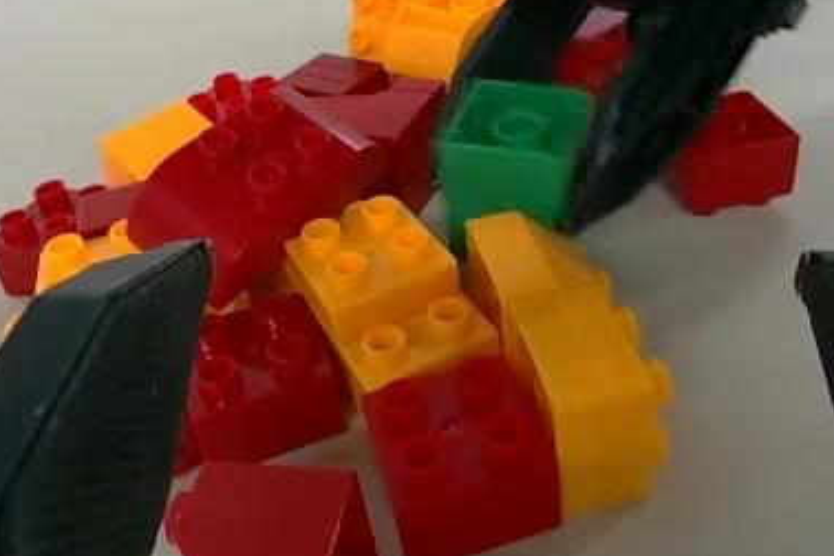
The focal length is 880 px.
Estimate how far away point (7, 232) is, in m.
0.231
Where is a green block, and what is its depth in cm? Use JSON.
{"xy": [519, 146], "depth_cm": 20.4}
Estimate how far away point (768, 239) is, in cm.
23.2
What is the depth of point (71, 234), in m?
0.219
